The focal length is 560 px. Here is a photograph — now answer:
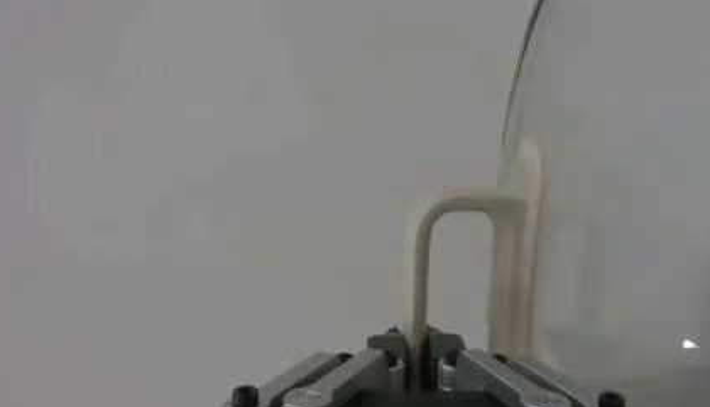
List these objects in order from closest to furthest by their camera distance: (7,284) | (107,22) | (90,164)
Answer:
1. (107,22)
2. (90,164)
3. (7,284)

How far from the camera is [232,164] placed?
610mm

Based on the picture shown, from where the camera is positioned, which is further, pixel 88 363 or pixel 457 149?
pixel 88 363

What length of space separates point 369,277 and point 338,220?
78 millimetres

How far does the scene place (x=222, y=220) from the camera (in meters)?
0.634

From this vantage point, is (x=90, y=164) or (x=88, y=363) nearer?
(x=90, y=164)

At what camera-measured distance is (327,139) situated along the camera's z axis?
1.943 feet

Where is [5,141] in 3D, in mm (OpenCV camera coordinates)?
(-370, -66, 611)

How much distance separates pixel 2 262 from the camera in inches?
25.92

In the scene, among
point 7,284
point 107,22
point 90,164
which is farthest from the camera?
point 7,284

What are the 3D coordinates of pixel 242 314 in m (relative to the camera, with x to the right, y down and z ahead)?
(-0.133, 0.133, 0.673)

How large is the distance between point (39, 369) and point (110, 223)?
0.228 metres

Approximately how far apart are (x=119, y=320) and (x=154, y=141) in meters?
0.225

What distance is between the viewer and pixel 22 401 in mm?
728

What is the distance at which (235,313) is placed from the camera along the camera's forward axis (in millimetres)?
672

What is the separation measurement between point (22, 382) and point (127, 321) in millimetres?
176

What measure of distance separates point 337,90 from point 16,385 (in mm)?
553

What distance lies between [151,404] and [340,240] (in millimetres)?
328

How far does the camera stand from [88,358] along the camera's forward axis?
27.41 inches

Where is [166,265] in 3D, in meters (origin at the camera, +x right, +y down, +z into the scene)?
(-0.216, 0.072, 0.655)

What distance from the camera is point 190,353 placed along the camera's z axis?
27.22 inches

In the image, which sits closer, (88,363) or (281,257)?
(281,257)

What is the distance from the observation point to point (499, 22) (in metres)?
0.535
